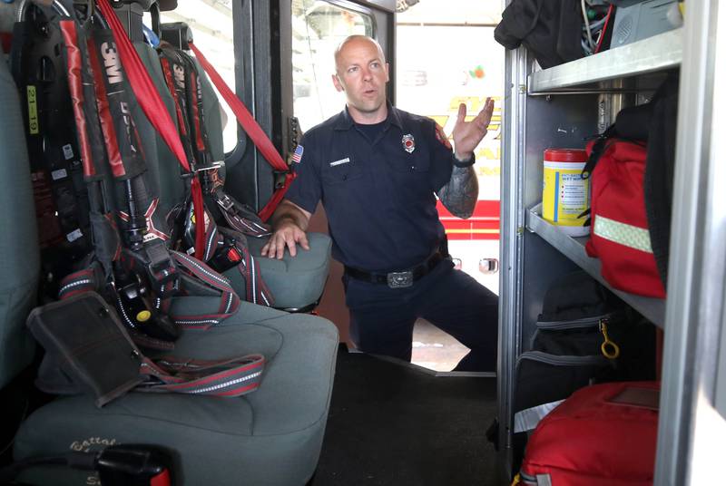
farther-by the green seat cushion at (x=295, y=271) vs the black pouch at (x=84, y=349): 2.4 feet
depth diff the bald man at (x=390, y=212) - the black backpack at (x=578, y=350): 4.3 feet
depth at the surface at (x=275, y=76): 11.9 feet
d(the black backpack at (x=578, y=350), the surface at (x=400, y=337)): 4.8 feet
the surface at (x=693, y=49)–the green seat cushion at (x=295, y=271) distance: 4.7 feet
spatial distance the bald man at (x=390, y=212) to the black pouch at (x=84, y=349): 5.8 feet
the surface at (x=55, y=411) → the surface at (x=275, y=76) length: 6.3 feet
